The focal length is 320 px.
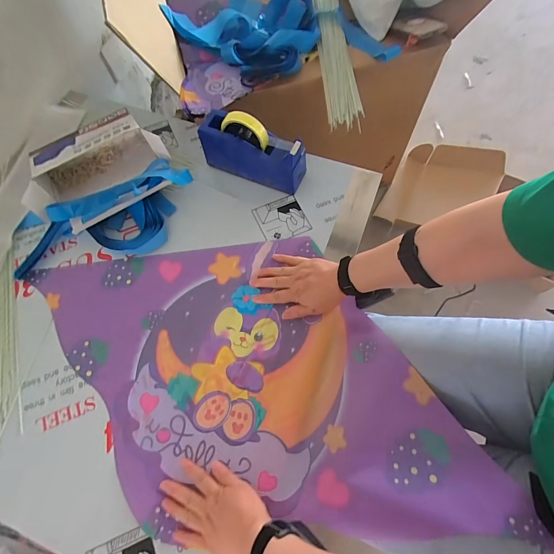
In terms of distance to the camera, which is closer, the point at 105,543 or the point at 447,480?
the point at 447,480

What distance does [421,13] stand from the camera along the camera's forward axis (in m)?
0.725

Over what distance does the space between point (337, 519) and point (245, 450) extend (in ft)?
0.515

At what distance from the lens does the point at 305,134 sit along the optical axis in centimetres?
85.9

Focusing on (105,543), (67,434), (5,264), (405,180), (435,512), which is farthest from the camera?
(405,180)

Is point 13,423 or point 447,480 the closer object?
point 447,480

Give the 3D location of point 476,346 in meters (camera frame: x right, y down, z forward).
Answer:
(0.287, 0.099, 0.459)

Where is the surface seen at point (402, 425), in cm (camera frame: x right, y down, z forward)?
(18.0, 21.3, 45.7)

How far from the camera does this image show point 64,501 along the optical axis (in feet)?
1.557

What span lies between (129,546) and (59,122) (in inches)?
32.87

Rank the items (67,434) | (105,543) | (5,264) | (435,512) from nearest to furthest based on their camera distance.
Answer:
1. (435,512)
2. (105,543)
3. (67,434)
4. (5,264)

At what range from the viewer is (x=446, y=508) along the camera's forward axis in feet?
1.289

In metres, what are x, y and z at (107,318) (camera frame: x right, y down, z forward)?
(-0.300, 0.073, 0.581)

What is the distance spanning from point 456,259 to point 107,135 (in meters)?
0.627

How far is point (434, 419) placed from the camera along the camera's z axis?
450 millimetres

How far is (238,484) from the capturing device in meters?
0.452

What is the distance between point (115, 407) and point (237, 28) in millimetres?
860

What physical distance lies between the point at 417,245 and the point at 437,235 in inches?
1.12

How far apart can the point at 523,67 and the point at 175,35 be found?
1392 mm

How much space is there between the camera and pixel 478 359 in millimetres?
450

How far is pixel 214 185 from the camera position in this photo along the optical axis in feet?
2.212

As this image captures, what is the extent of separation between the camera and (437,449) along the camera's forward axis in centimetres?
43.2

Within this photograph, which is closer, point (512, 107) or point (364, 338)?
point (364, 338)
